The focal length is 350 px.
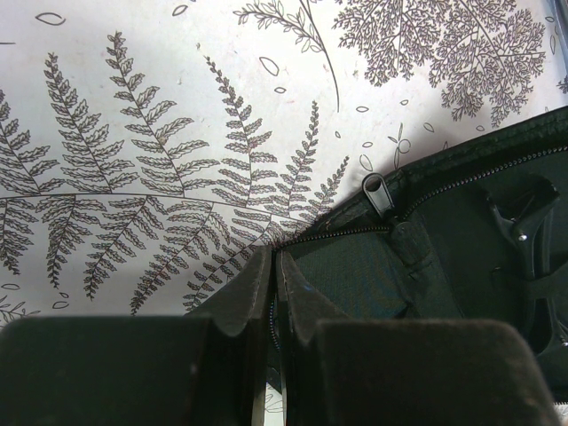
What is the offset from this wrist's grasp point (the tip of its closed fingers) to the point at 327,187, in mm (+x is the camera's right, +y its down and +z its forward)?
(23, -30, 1)

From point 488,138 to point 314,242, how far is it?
8.3cm

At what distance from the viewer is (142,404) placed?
1.17 inches

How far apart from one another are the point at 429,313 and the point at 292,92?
0.140 meters

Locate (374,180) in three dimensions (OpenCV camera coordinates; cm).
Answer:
(4.4, -1.6, 15.7)

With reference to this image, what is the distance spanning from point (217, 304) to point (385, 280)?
11.0 centimetres

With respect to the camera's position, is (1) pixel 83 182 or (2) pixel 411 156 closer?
(1) pixel 83 182

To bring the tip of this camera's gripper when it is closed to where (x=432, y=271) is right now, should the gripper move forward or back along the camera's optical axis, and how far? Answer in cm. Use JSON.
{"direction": "forward", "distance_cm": 2.3}

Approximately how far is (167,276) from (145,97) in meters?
0.068

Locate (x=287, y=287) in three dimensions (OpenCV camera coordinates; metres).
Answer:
(0.003, 0.020, 0.101)

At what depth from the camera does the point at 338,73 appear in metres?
0.135

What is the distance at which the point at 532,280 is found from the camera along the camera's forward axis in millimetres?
169

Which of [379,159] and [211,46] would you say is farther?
[379,159]

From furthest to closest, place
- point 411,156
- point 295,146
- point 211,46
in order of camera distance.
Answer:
1. point 411,156
2. point 295,146
3. point 211,46

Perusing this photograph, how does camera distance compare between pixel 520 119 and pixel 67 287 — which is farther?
pixel 520 119

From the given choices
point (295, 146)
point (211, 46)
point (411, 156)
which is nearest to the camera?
point (211, 46)

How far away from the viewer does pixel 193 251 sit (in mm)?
139

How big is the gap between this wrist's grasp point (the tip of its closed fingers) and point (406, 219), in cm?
6.2

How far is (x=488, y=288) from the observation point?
177 mm

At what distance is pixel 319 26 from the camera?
12.6 cm

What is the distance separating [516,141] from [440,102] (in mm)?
37

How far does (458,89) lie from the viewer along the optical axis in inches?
6.21

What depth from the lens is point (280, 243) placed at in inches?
5.98

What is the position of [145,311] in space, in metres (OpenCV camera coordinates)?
(-0.053, 0.038, 0.140)

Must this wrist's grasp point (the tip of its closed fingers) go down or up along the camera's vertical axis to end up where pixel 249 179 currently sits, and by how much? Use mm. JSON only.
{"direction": "up", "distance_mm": 32}

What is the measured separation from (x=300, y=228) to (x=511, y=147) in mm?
90

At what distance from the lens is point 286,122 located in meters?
0.134
